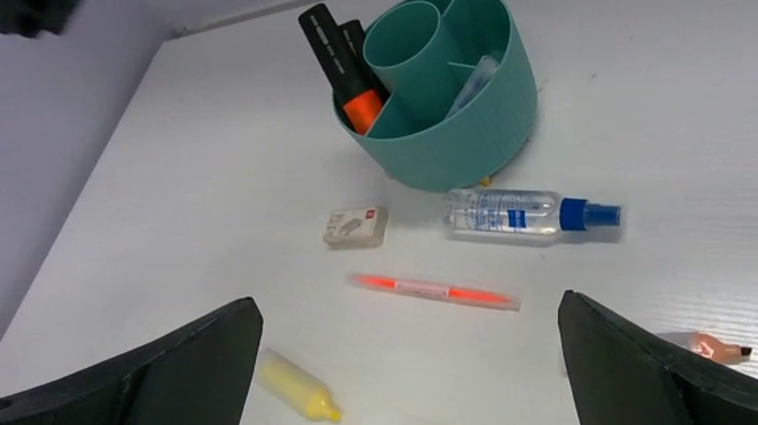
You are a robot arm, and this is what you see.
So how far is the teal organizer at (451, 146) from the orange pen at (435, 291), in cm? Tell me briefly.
Just about 11.0 centimeters.
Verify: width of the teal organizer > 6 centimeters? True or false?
True
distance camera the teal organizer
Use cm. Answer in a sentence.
It's roughly 36.5 centimeters from the lens.
